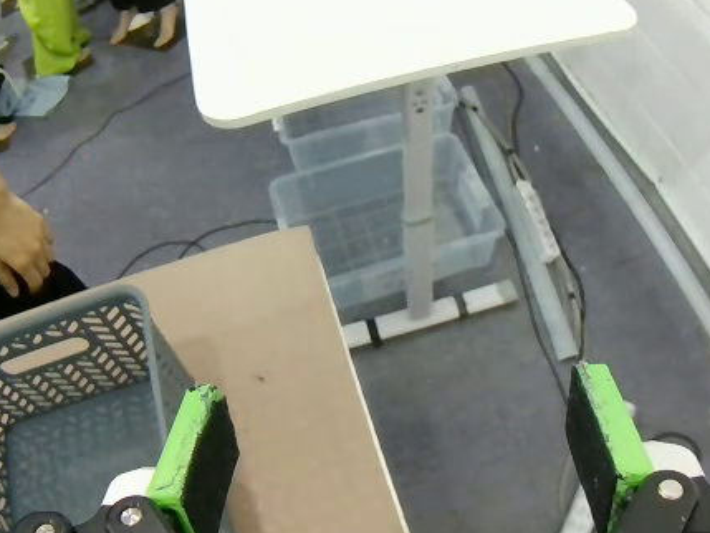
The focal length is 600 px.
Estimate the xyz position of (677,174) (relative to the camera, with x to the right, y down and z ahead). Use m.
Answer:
(0.849, -0.244, 1.428)

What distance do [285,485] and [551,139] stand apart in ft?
5.183

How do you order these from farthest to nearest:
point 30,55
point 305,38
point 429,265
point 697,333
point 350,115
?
point 30,55 → point 350,115 → point 697,333 → point 429,265 → point 305,38

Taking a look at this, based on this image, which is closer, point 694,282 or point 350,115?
point 694,282

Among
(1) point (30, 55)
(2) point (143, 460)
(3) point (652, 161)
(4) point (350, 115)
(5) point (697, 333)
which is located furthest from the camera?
(1) point (30, 55)

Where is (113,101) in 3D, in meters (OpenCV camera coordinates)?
(-0.933, -0.620, 2.133)

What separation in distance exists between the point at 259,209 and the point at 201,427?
1.674m

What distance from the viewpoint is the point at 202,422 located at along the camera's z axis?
0.394 feet

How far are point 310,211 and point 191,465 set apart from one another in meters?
1.543

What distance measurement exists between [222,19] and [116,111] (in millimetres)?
1514

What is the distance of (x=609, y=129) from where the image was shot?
1.691 meters

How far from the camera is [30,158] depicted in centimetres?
201.9

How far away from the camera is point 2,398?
1.479 feet

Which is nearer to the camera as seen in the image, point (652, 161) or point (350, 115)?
point (652, 161)

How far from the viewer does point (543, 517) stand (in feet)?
3.956

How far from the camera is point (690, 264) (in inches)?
56.77

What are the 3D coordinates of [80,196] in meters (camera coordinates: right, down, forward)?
(-0.927, -0.231, 1.883)

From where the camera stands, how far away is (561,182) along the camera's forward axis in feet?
5.490

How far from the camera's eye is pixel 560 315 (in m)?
1.449

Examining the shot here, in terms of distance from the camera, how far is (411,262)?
1.257 meters

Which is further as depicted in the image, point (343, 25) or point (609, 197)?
point (609, 197)

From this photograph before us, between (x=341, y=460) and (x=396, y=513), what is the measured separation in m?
0.058

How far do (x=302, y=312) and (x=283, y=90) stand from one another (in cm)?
29.3
